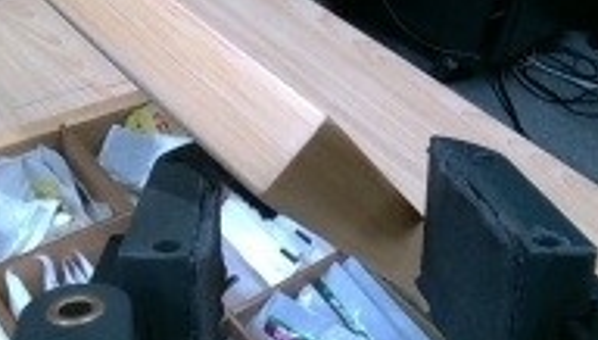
Could you estimate how much farther the point at (565,1) is from the camera than the point at (428,132), in millimetres?
1410 mm

Could you estimate how much farther the point at (359,126) is from the camera than the point at (303,123), in millimetres?
424 mm

Could you estimate how much farther the point at (512,32) is from the camera than the point at (260,54), in millimetres?
1201 mm

distance camera the point at (393,145)
Answer in millimetres.
492 mm

